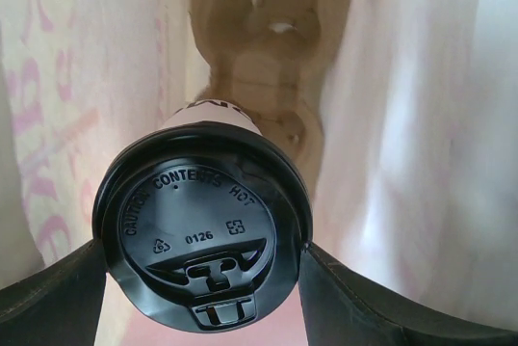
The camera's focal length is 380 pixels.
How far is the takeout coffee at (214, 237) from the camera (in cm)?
15.0
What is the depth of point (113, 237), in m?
0.143
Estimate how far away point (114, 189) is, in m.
0.139
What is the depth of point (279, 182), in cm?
13.6
